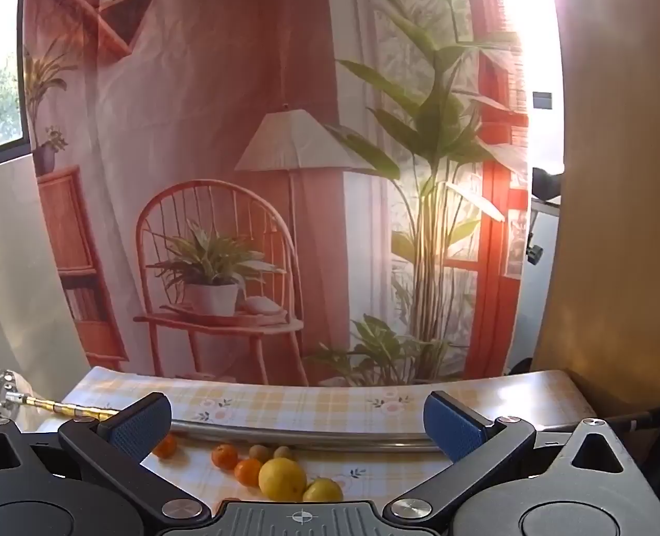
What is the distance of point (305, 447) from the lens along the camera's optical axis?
47.2cm

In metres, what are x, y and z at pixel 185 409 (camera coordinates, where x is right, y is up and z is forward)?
(-0.231, -0.225, 0.566)

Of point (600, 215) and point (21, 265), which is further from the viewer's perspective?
point (21, 265)

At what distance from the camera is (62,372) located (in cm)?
117.7

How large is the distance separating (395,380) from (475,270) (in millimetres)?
326

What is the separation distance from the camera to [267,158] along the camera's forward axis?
75.9cm

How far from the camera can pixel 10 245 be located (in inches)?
38.38

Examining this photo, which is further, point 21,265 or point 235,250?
point 21,265

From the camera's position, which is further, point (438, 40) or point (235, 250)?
point (235, 250)

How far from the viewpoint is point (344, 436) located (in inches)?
18.54

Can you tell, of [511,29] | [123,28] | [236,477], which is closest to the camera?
[236,477]

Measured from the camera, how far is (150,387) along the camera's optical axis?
62.0 centimetres

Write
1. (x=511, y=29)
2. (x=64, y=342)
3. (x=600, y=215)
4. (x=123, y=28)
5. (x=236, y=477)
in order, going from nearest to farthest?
(x=236, y=477)
(x=600, y=215)
(x=511, y=29)
(x=123, y=28)
(x=64, y=342)

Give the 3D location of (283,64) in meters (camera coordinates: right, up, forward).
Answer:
(-0.083, 0.400, 0.684)

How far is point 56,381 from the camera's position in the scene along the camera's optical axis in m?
1.166

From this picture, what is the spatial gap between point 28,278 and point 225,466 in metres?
1.102

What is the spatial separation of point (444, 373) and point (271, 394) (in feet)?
1.485

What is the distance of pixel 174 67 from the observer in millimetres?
703

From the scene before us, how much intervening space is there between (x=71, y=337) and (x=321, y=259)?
101.2 cm

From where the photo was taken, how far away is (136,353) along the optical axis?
98.8 centimetres

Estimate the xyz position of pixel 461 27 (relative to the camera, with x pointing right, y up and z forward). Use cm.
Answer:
(25.7, 46.4, 61.2)

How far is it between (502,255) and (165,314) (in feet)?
2.682

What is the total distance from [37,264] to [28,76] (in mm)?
640
